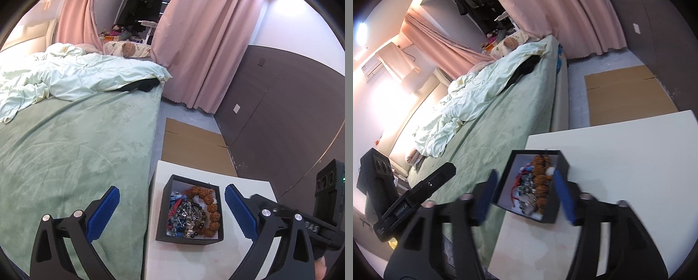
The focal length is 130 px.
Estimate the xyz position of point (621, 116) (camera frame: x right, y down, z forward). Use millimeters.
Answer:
(614, -141, 683)

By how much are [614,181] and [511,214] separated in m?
0.213

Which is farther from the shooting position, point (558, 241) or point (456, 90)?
point (456, 90)

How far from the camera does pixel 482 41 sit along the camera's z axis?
1.875 meters

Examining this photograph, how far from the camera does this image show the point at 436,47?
1.397 m

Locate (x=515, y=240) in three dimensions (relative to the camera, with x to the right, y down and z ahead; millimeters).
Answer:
(-20, 202, 204)

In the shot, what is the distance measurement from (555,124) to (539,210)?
460mm

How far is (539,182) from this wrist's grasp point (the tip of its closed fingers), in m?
0.069

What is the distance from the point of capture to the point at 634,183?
15.3 cm

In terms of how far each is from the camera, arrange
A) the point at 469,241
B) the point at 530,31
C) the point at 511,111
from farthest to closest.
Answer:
the point at 530,31, the point at 511,111, the point at 469,241

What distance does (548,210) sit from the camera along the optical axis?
6.74 inches

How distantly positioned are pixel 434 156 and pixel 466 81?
886 millimetres

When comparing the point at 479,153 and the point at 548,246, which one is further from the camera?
the point at 479,153

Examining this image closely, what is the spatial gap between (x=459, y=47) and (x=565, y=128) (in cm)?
187.2

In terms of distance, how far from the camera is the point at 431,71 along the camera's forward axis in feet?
5.895

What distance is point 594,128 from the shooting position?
10.23 inches

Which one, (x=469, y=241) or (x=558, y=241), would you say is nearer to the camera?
(x=469, y=241)

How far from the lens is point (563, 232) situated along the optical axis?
174mm

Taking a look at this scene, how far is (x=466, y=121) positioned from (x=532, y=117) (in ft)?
1.753

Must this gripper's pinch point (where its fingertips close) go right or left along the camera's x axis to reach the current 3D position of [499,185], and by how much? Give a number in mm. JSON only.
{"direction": "left", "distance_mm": 50}

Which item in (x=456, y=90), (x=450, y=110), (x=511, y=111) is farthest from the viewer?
(x=456, y=90)

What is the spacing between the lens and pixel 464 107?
2.361ft

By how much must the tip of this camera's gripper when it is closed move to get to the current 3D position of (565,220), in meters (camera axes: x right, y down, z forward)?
(0.067, 0.103, 0.057)

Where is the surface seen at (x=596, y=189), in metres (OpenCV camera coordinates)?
(0.120, 0.086, 0.190)

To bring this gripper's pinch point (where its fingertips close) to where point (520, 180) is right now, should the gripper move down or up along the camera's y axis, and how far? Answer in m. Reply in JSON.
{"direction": "down", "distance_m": 0.046}

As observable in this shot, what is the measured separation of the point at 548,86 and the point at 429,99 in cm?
216.2

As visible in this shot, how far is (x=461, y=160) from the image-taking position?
0.497 m
